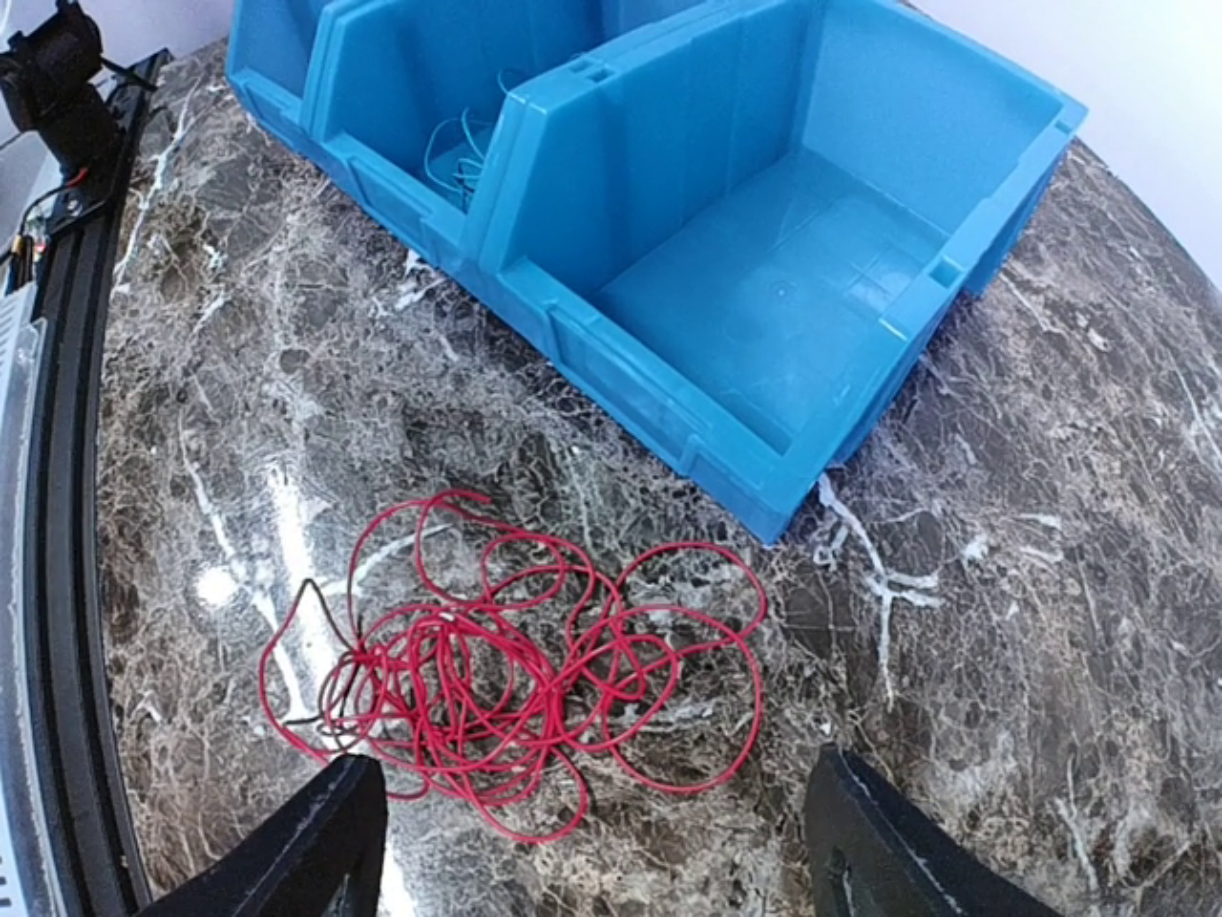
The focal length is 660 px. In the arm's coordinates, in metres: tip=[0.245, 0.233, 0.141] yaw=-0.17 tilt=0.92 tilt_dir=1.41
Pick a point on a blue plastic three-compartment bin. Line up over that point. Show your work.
Blue plastic three-compartment bin: at (732, 205)
Where the gripper would land: (604, 780)
Offset right in the image ≈ 0.071 m
Offset up in the image ≈ 0.272 m
Image right, in the arm's axes = (cos(yaw), sin(yaw)) = (cos(-0.17), sin(-0.17)) = (0.986, -0.169)
Image up, in the arm's axes = (-sin(yaw), cos(yaw)) = (0.169, 0.986)
Move = offset right · image right + offset up · image up = 0.071 · (0.986, -0.169) + 0.272 · (0.169, 0.986) = (0.116, 0.256) m
Goal = tip + move = (0.245, 0.233) + (0.116, 0.256) = (0.361, 0.489) m
Distance to move = √(0.116² + 0.256²) = 0.281 m
Lined up to begin with (within 0.02 m)? 0.281 ≥ 0.02, so no
